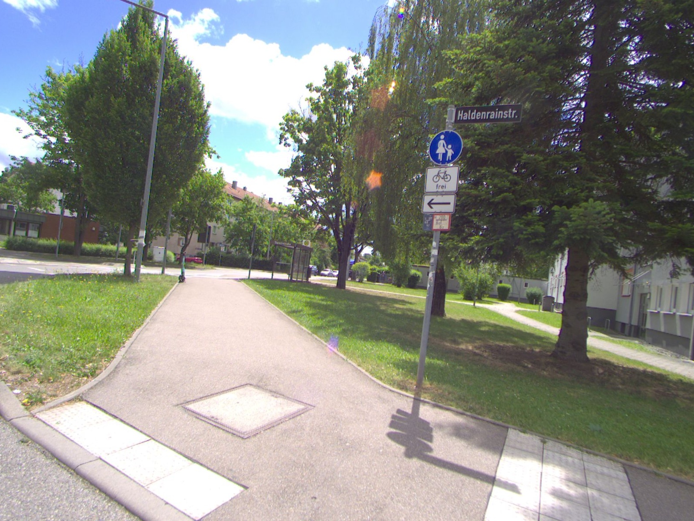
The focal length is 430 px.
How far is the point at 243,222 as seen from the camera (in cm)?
6466

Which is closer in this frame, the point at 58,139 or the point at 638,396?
the point at 638,396

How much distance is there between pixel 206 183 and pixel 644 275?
37347mm

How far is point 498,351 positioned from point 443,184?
5.80m

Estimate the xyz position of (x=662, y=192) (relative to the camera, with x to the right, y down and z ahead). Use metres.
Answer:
(5.64, -1.17, 7.84)

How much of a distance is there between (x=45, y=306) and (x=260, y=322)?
12.1ft

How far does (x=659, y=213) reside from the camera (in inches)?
299

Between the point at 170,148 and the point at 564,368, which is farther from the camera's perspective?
the point at 170,148

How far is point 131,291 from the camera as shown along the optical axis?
10330 millimetres

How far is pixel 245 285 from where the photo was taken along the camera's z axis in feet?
63.4

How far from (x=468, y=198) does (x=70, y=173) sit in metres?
33.7

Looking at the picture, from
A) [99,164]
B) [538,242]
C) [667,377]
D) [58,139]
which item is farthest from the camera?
[58,139]

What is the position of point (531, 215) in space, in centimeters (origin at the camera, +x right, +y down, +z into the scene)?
(323, -75, 762)

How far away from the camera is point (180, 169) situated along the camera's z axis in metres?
15.8

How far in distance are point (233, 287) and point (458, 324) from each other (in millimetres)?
9041

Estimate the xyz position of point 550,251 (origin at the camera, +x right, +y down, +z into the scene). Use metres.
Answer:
(3.02, -0.13, 6.44)

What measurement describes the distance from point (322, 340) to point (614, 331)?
22.3 metres

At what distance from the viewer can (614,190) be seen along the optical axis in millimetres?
7733

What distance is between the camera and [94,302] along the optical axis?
816cm

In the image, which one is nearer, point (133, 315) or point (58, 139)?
point (133, 315)

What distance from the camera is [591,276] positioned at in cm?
989

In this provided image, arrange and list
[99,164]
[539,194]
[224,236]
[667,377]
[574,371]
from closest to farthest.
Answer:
[539,194] < [574,371] < [667,377] < [99,164] < [224,236]

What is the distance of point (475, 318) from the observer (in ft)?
66.5
